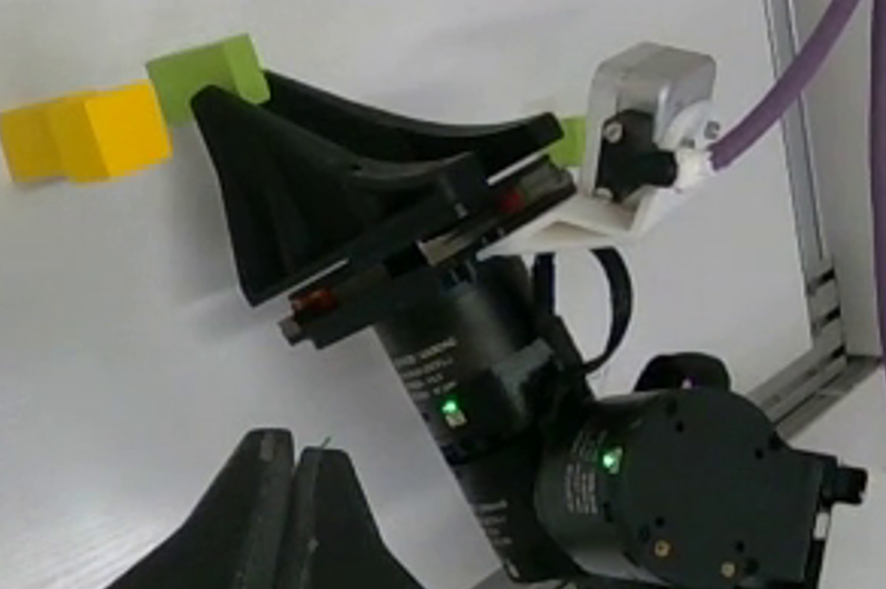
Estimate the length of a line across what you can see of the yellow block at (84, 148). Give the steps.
Actual span ≈ 2.7 cm
Opposite edges: (74, 94), (91, 180)
Span in pixels = √((91 - 74)² + (180 - 94)²) = 88 px
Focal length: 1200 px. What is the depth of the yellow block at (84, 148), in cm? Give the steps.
Distance = focal length · actual span / span in pixels = 1200 · 2.7 / 88 = 36.8 cm
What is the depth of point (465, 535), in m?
0.584
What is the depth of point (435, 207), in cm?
36.2
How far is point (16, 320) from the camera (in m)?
0.422
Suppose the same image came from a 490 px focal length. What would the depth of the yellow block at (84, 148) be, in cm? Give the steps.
Distance = focal length · actual span / span in pixels = 490 · 2.7 / 88 = 15.0 cm
